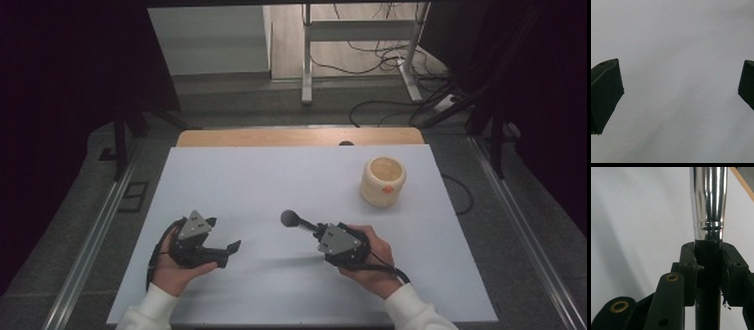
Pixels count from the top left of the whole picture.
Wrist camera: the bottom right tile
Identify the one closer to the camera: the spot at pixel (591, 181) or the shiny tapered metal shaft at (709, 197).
the shiny tapered metal shaft at (709, 197)

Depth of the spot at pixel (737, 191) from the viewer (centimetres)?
about 35.9 centimetres

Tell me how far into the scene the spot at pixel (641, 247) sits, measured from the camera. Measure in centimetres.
about 18.1 centimetres

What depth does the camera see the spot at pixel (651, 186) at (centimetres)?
about 23.7 centimetres

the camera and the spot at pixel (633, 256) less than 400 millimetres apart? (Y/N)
Y

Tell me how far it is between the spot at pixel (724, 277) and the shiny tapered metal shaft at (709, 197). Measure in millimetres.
about 45 millimetres

